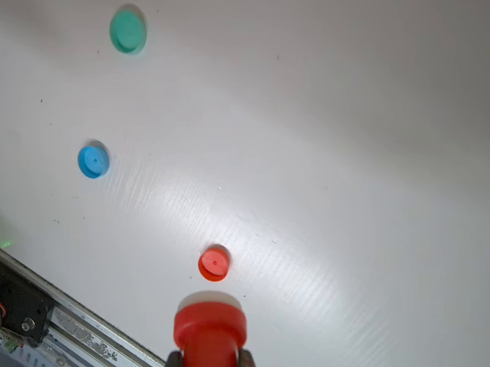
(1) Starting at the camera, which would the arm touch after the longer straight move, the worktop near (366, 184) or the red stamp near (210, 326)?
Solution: the worktop
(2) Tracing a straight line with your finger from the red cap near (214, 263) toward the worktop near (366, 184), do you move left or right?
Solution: right
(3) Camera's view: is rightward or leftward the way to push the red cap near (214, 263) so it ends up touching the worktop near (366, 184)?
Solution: rightward
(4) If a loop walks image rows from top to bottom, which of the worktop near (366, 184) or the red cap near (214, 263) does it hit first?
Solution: the worktop
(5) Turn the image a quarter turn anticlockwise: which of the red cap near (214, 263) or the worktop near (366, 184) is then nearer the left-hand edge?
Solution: the worktop
